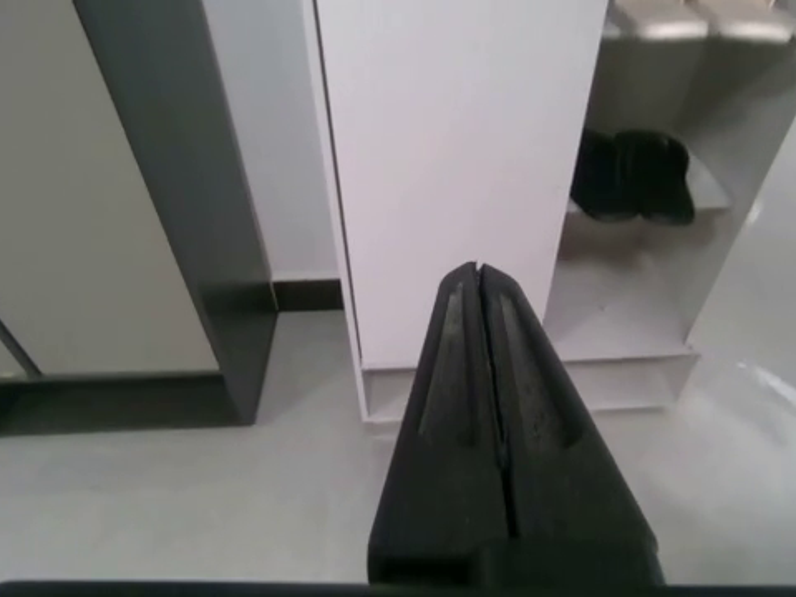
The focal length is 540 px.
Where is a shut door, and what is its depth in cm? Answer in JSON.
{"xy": [453, 166], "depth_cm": 52.0}
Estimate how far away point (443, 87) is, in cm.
46.8
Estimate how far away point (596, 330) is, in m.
0.75
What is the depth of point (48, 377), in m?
0.68
